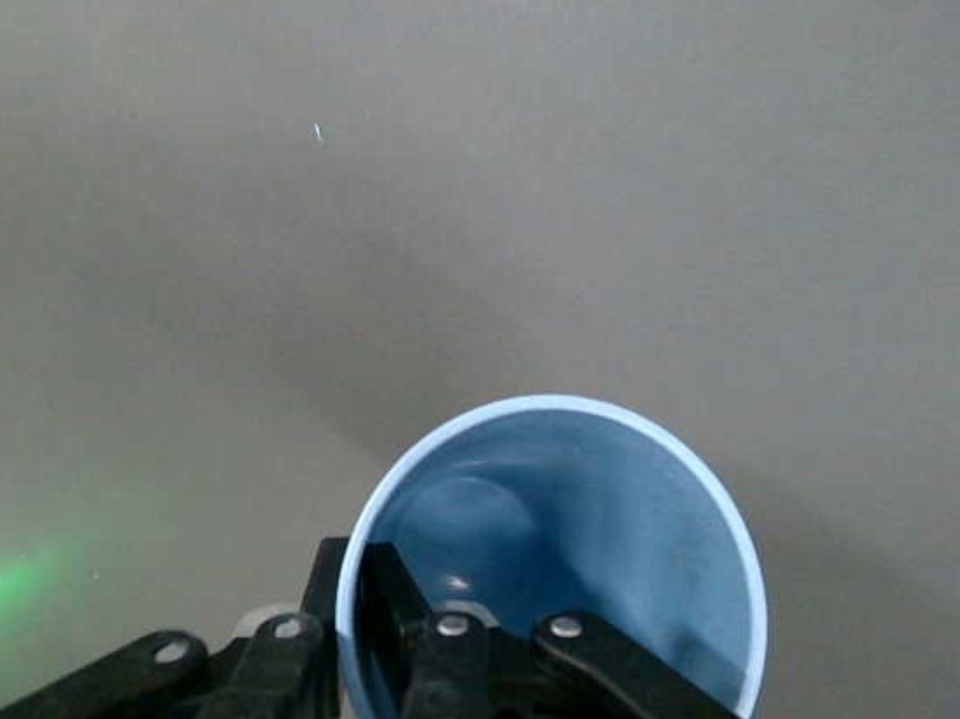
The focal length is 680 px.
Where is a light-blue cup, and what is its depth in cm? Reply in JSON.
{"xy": [540, 506], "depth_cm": 20.8}
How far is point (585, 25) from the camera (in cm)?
26.0
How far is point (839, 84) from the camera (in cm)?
22.8
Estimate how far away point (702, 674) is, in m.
0.138
